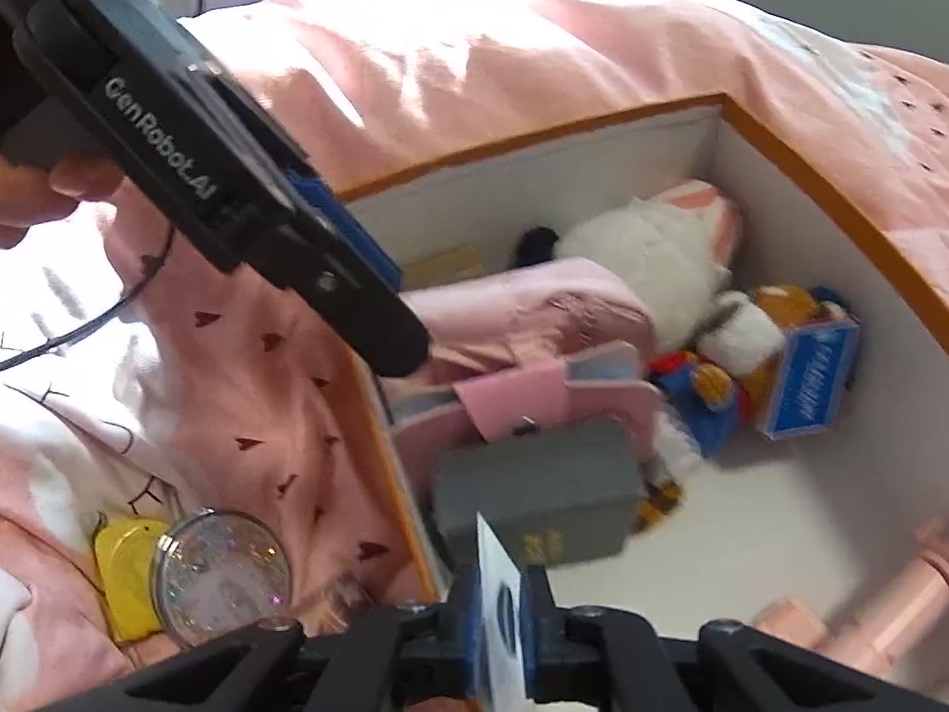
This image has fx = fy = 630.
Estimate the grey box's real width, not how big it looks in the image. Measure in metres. 0.075 m
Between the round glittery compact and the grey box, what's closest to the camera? the grey box
